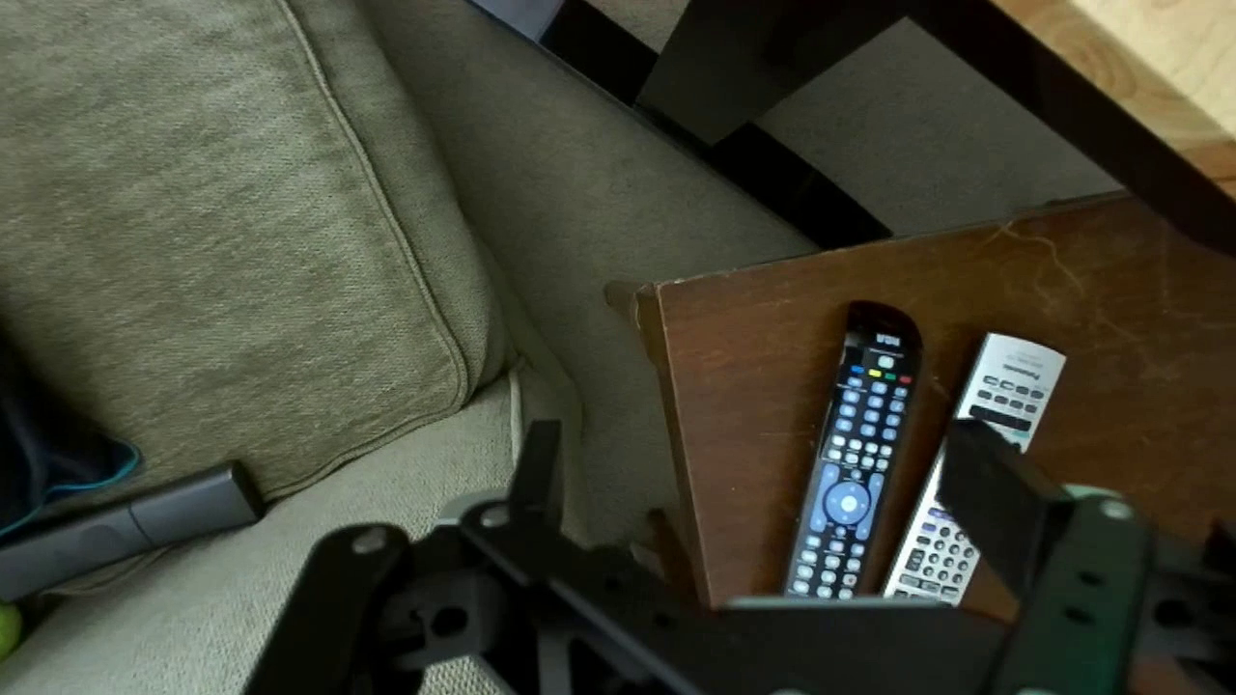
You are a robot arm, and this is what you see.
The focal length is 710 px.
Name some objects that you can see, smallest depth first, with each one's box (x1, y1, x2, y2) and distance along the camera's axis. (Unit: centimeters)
1. black remote control: [784, 301, 921, 599]; 41.1 cm
2. silver remote control: [883, 333, 1065, 605]; 41.8 cm
3. black cloth: [0, 335, 138, 542]; 47.9 cm
4. green fabric couch: [0, 0, 581, 695]; 50.9 cm
5. green ball: [0, 603, 22, 659]; 53.9 cm
6. dark gray plastic device: [0, 462, 265, 601]; 54.0 cm

